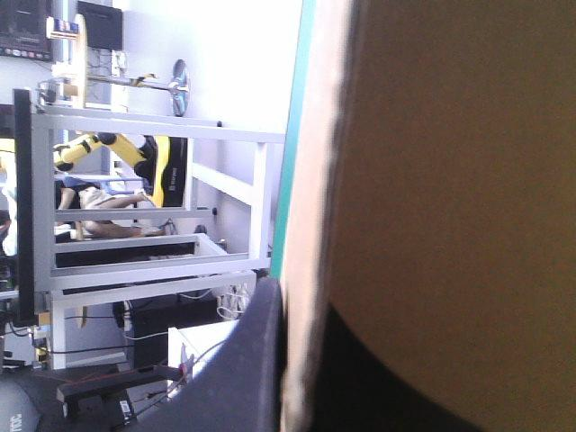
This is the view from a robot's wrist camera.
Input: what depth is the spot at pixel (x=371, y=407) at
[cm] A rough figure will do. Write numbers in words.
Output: Six centimetres.
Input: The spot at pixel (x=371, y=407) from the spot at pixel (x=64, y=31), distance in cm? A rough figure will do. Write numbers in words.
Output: Three hundred ninety-seven centimetres.
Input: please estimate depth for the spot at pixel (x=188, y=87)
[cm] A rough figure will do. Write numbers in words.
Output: Three hundred forty-four centimetres.
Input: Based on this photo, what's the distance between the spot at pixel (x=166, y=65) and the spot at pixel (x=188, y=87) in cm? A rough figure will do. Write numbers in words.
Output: Sixty-three centimetres.
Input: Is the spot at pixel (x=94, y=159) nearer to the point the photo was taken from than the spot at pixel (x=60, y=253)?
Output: No.
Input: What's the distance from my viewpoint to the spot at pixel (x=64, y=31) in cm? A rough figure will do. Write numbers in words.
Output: Three hundred forty-two centimetres.
